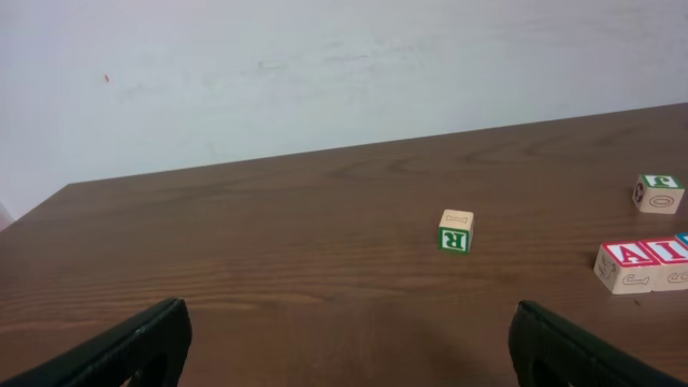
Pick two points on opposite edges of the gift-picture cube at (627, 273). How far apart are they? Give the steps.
Actual size ≈ 4.1 cm
Edges: (627, 242), (627, 292)
Size in the image = 292 - 242 = 50 px
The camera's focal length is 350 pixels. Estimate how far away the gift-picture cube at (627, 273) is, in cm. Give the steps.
Distance = focal length * actual size / size in the image = 350 * 4.1 / 50 = 28.7 cm
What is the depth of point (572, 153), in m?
0.486
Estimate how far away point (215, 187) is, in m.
0.554
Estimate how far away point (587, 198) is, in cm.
39.6
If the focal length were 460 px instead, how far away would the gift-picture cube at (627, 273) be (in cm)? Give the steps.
Distance = focal length * actual size / size in the image = 460 * 4.1 / 50 = 37.7 cm
